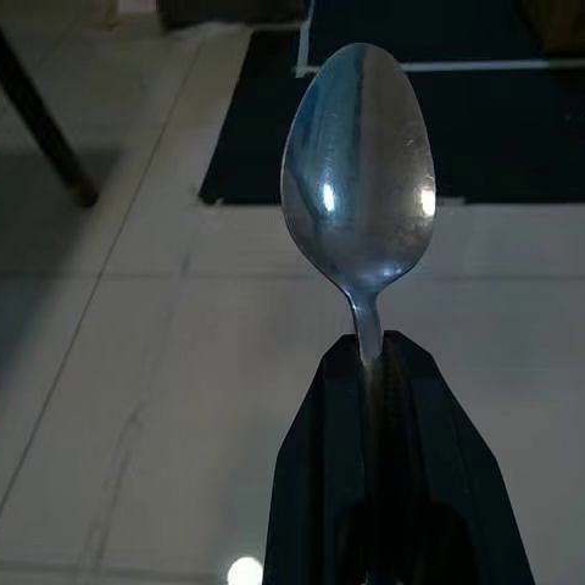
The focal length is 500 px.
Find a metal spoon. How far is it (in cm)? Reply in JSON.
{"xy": [360, 171], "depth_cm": 12.0}
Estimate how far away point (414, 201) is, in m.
0.125
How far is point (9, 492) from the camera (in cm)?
80.3
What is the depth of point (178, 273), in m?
1.045
